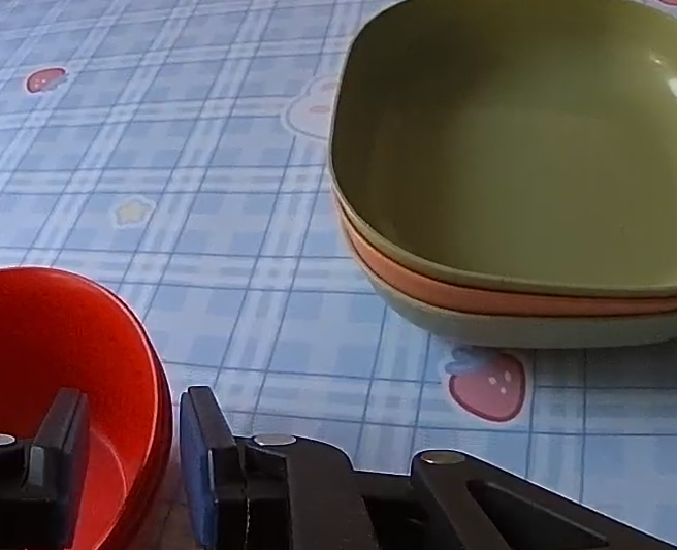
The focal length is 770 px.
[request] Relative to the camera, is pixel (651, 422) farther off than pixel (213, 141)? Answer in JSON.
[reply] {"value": false}
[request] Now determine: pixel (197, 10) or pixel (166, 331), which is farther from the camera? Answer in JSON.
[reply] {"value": "pixel (197, 10)"}
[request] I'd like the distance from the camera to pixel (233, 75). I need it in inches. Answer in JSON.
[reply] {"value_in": 14.9}
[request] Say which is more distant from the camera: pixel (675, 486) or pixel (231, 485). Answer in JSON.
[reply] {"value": "pixel (675, 486)"}
